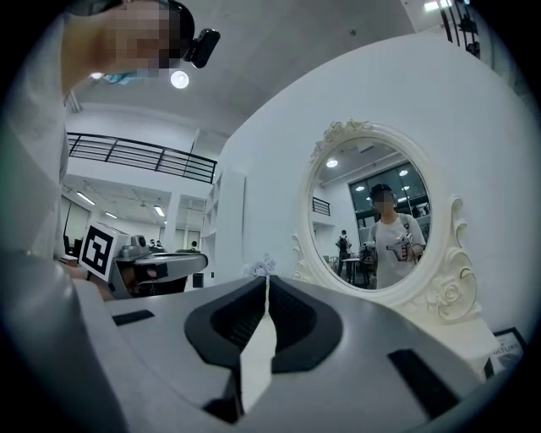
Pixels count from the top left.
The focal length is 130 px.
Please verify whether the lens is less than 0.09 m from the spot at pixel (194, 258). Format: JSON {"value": false}
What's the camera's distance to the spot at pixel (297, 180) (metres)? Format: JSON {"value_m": 0.70}
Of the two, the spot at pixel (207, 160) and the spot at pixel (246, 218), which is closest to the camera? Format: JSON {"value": "spot at pixel (246, 218)"}
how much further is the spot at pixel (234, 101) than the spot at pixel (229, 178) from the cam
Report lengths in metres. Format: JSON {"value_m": 1.73}
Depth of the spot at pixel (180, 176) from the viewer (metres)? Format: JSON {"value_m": 2.86}
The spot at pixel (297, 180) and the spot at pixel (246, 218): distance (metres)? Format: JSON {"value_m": 0.65}
